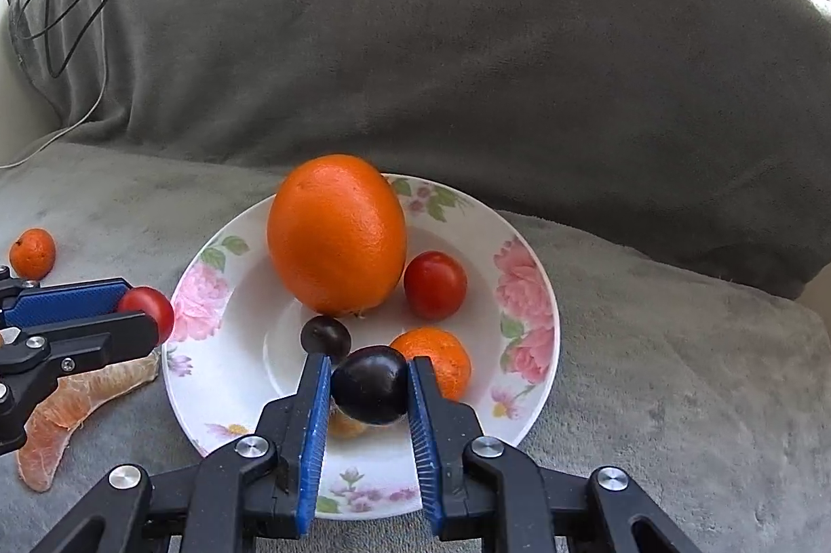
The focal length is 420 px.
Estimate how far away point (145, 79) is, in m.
0.312
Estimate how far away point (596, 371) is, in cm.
17.8
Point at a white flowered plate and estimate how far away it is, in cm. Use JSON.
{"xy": [524, 377], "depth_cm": 15.7}
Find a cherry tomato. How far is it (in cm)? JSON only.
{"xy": [435, 285], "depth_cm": 18.8}
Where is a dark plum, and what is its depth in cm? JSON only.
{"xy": [369, 385], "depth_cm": 11.6}
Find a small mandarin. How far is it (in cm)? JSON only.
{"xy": [446, 356], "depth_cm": 15.7}
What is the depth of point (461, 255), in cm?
21.2
